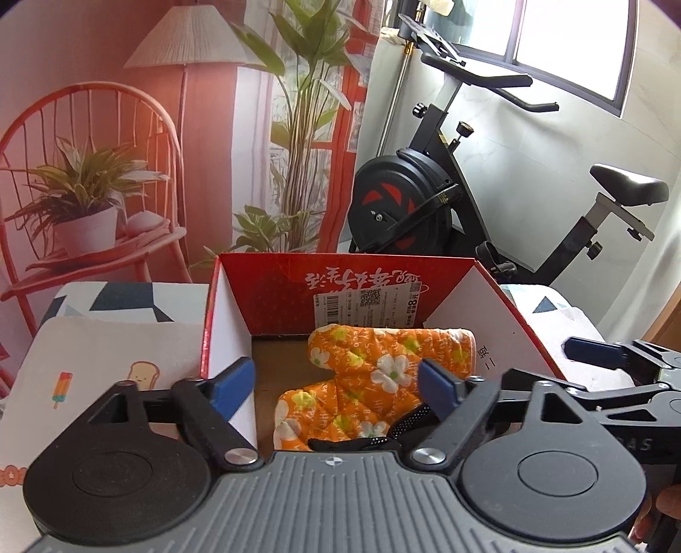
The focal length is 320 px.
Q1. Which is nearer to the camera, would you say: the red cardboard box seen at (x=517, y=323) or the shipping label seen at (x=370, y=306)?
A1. Should be the red cardboard box.

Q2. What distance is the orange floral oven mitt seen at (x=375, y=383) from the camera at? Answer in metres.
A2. 0.287 metres from the camera.

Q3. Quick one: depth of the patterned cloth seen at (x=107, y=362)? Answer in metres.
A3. It's roughly 0.313 metres from the lens.

